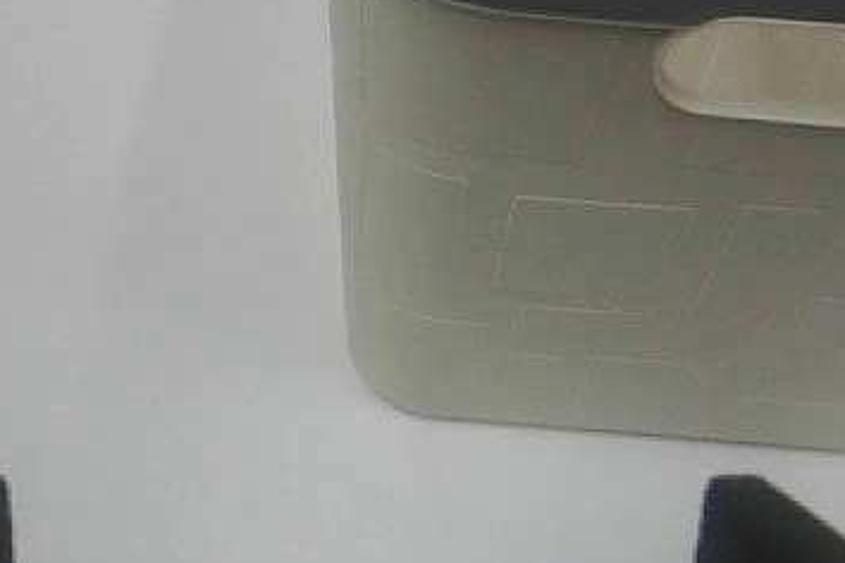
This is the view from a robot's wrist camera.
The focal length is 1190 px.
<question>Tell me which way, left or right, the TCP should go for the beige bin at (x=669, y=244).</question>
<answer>The beige bin at (x=669, y=244)? right.</answer>
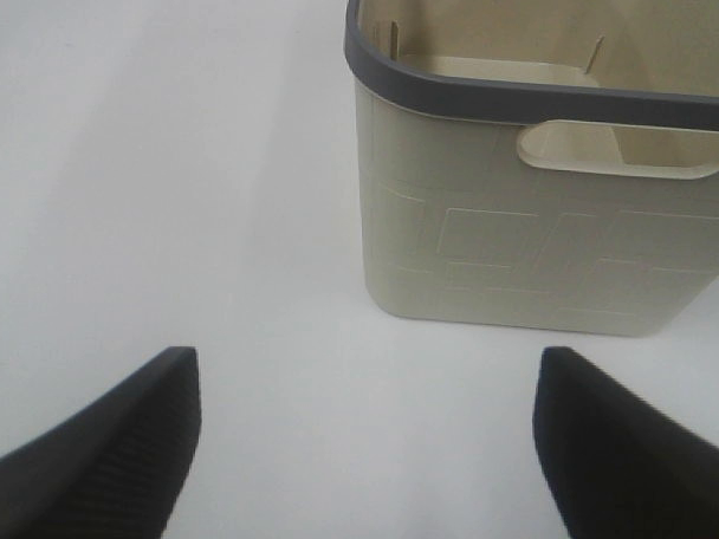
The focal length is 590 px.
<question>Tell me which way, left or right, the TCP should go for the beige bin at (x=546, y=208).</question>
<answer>The beige bin at (x=546, y=208)? right.</answer>
